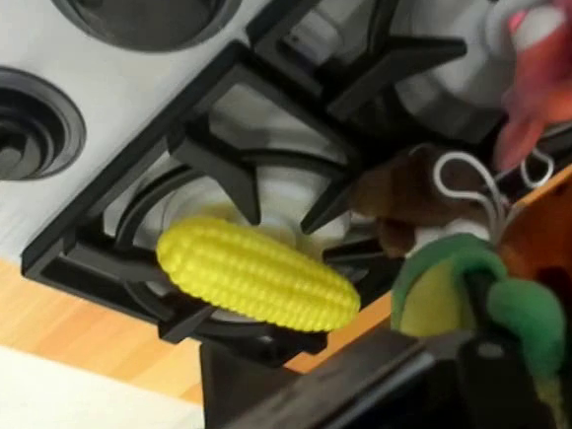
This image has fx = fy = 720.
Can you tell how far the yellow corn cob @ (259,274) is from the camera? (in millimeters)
289 mm.
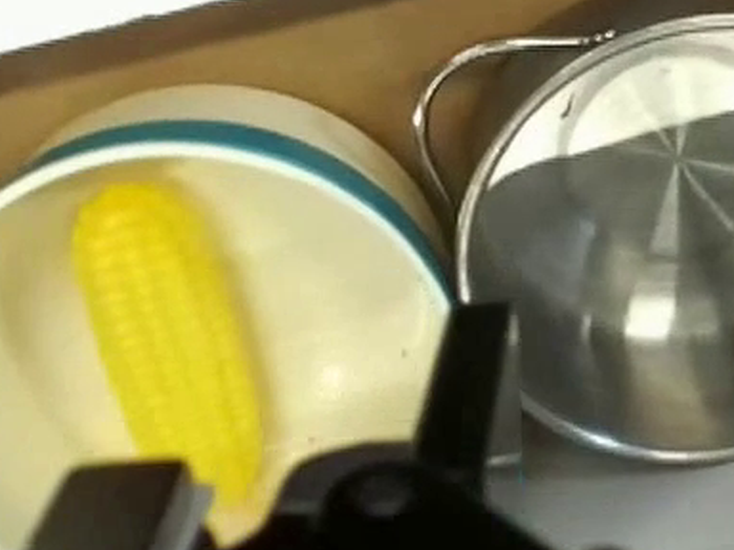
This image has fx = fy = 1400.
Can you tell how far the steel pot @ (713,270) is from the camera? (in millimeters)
357 mm.
